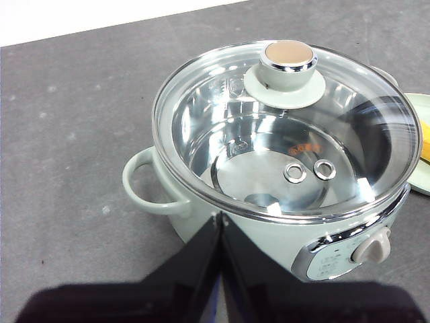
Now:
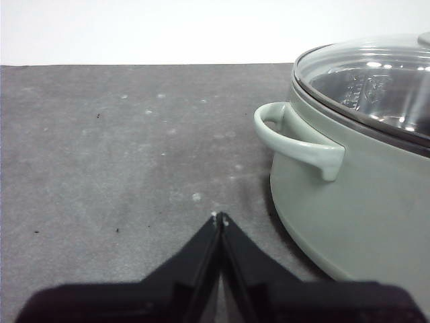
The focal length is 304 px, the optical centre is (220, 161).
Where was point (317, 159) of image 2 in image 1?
[172, 212]
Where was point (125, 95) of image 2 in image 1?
[13, 96]
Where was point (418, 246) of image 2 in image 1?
hidden
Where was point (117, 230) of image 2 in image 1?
[42, 262]
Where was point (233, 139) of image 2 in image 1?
[133, 134]
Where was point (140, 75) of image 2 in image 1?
[23, 61]
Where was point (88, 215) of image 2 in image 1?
[12, 254]
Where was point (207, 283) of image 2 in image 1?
on the gripper
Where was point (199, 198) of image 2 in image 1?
[108, 210]
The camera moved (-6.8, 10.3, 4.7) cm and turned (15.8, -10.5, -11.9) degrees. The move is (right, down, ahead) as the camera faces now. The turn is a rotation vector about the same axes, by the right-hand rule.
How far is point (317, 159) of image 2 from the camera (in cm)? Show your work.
Same point in image 1: (172, 212)
Lens distortion: small
Corrected for the turn = (172, 212) rotated by (-15.8, 10.5, 11.9) degrees = (207, 296)
Shift in y = 296 − 159 = 137 px
Pixels from centre = 296 − 161 = 135 px
Depth = (focal length × move down − pixels from centre × move ahead) / shift = (304 × 10.3 − 135 × 4.7) / 137 = (3131.2 − 634.5) / 137 = 2496.7 / 137 = 18.2 cm
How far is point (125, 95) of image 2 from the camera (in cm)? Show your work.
Same point in image 1: (13, 96)
Lens distortion: small
Corrected for the turn = (13, 96) rotated by (-15.8, 10.5, 11.9) degrees = (98, 152)
Shift in y = 152 − 95 = 57 px
Pixels from centre = 152 − 161 = -9 px
Depth = (focal length × move down − pixels from centre × move ahead) / shift = (304 × 10.3 − (-9) × 4.7) / 57 = (3131.2 − (-42.3)) / 57 = 3173.5 / 57 = 55.7 cm
